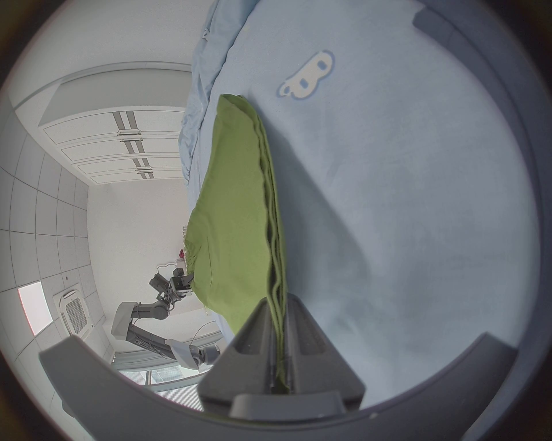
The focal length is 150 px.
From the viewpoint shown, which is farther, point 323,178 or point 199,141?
point 199,141

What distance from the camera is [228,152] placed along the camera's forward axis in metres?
0.173

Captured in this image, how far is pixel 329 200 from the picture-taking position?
8.5 centimetres

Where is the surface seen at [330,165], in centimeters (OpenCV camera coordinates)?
(3.2, -3.3, 8.1)

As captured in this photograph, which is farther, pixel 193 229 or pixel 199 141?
pixel 199 141

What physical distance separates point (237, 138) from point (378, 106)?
0.458ft

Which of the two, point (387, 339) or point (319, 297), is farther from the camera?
point (319, 297)

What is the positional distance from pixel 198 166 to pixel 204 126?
15.7cm

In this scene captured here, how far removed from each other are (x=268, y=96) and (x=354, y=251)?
15.5 cm

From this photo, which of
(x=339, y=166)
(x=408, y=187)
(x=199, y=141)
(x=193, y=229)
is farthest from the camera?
(x=199, y=141)

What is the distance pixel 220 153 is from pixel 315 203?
16.1 centimetres

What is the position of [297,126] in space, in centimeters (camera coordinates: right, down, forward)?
(1.6, -6.9, 9.7)

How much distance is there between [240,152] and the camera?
0.492 feet

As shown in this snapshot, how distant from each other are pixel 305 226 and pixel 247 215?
0.222 feet

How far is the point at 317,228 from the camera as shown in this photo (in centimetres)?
9.5

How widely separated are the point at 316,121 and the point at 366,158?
43 millimetres

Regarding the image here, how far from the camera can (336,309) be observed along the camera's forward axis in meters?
0.086

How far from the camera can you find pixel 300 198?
10.5 centimetres

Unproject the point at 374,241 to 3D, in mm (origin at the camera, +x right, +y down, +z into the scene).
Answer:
(49, 10, 65)

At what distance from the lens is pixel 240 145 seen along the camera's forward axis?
0.149 m

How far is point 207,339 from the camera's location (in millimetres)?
2818

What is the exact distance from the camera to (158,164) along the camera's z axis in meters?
1.576

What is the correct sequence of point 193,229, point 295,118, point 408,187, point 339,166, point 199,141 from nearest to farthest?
point 408,187, point 339,166, point 295,118, point 193,229, point 199,141
